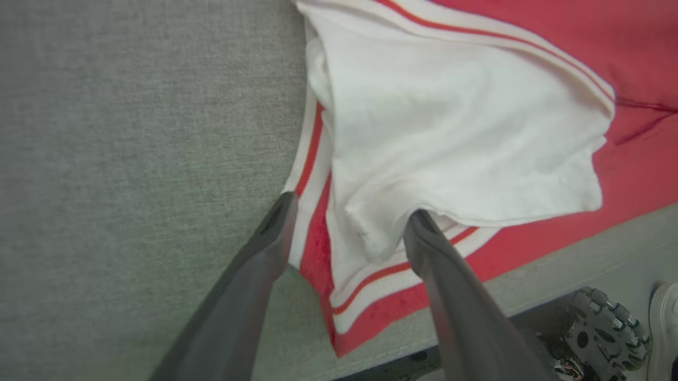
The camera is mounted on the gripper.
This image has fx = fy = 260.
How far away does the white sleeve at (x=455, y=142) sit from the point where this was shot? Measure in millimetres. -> 104 mm
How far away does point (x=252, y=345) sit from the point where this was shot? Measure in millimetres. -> 65 mm
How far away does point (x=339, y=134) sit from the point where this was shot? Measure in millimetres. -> 92 mm
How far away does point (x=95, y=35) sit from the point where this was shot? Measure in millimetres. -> 91 mm
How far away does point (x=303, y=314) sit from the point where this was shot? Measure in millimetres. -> 111 mm
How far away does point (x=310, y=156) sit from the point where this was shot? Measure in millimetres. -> 106 mm
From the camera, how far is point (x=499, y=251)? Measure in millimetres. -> 133 mm
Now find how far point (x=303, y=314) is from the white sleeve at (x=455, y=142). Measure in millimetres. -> 97 mm
